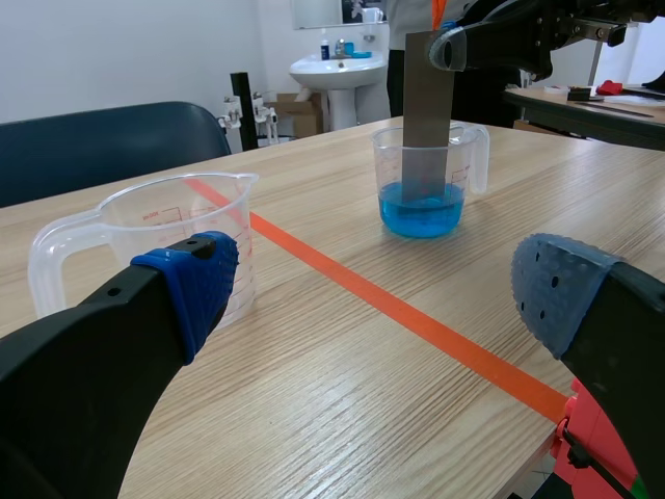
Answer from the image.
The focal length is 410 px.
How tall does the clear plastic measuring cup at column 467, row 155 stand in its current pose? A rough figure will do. I'd say 87mm.
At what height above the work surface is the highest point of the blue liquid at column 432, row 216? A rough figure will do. It reaches 45mm.
